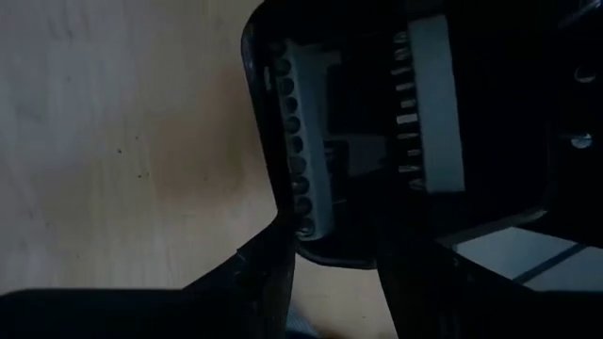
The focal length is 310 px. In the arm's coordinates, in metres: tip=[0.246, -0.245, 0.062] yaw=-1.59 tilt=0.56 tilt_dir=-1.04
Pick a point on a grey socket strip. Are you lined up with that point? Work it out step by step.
Grey socket strip: at (306, 212)
Where the gripper would land: (325, 220)
Offset right in the picture: about -0.008 m
Offset up in the picture: about 0.004 m
Picture right, in the arm's axes = (cos(yaw), sin(yaw)) = (cos(-1.59), sin(-1.59)) = (-0.019, -1.000)
Picture up, in the arm's axes = (-sin(yaw), cos(yaw)) = (1.000, -0.019)
Move = offset right * picture right + offset up * picture up = -0.008 * (-0.019, -1.000) + 0.004 * (1.000, -0.019) = (0.004, 0.008) m
New position = tip + move = (0.246, -0.245) + (0.004, 0.008) = (0.250, -0.237) m
Distance to move = sqrt(0.004^2 + 0.008^2) = 0.009 m
Lined up (within 0.02 m)? 0.009 < 0.02, so yes
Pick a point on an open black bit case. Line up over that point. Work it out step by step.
Open black bit case: at (377, 141)
Where the gripper would land: (325, 220)
Offset right in the picture: about 0.036 m
Offset up in the picture: about 0.030 m
Picture right, in the arm's axes = (cos(yaw), sin(yaw)) = (cos(-1.59), sin(-1.59)) = (-0.019, -1.000)
Picture up, in the arm's axes = (-sin(yaw), cos(yaw)) = (1.000, -0.019)
Move = offset right * picture right + offset up * picture up = 0.036 * (-0.019, -1.000) + 0.030 * (1.000, -0.019) = (0.029, -0.037) m
New position = tip + move = (0.246, -0.245) + (0.029, -0.037) = (0.275, -0.282) m
Distance to move = sqrt(0.029^2 + (-0.037)^2) = 0.047 m
Lined up before moving (within 0.02 m)? 0.047 >= 0.02, so no
